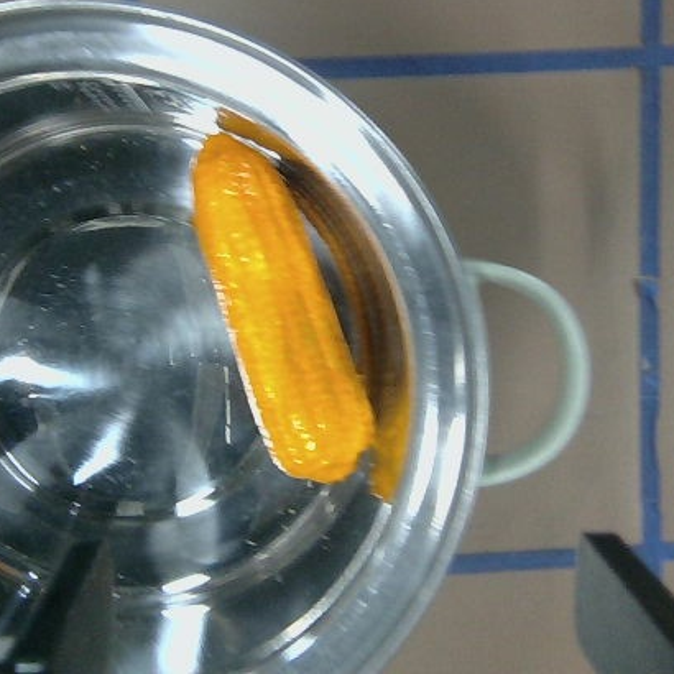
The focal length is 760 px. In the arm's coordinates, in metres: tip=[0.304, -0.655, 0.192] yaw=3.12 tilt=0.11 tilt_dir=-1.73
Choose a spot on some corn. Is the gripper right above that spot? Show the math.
Corn: pixel (308, 401)
Where the gripper would land: (313, 453)
Error right in the image ≈ -0.001 m
Error up in the image ≈ 0.018 m
Image right, in the arm's axes = (cos(yaw), sin(yaw)) = (cos(3.12), sin(3.12)) = (-1.000, 0.022)
Image up, in the arm's axes = (-sin(yaw), cos(yaw)) = (-0.022, -1.000)
Move = error right * image right + error up * image up = -0.001 * (-1.000, 0.022) + 0.018 * (-0.022, -1.000) = (0.001, -0.018) m
Goal = tip + move = (0.304, -0.655) + (0.001, -0.018) = (0.305, -0.673) m
Length of the move = sqrt(0.001^2 + (-0.018)^2) = 0.018 m
Lined up (within 0.02 m)? 0.018 < 0.02, so yes
